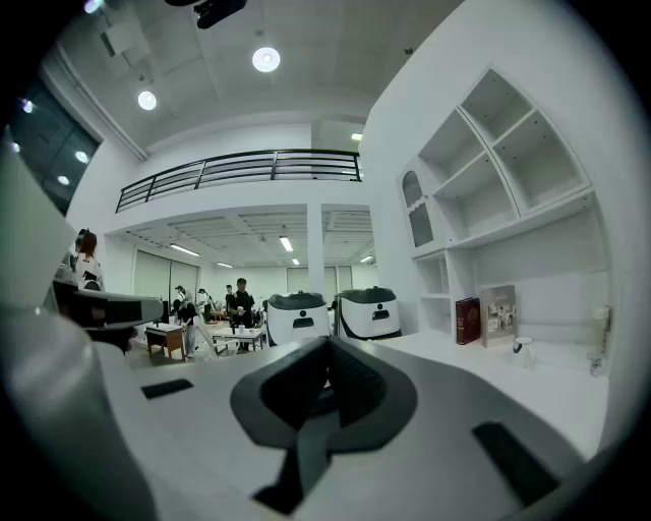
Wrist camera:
More than 3.6 feet between the camera and point (225, 162)? True or false?
true
Could you estimate how far point (311, 332) is from the camera, in feet? No need to be exact. Write numbers in words.
four feet
Which is further into the scene, point (209, 224) or point (219, 265)?
point (219, 265)
Find how much deeper point (351, 134) is than point (460, 208) in this image. In feet, please. No need to be exact. Write numbers in words.
nine feet
camera to point (262, 224) distance pls
In feet, please. No need to be exact. Write numbers in words.
eleven feet
Quick check: how far is point (225, 162) from point (351, 134), in feet? No need to be exact. Write numbers in words.
ten feet
how far between point (262, 224) and point (460, 208)
In feet, please. No need to be exact. Write numbers in words.
twelve feet
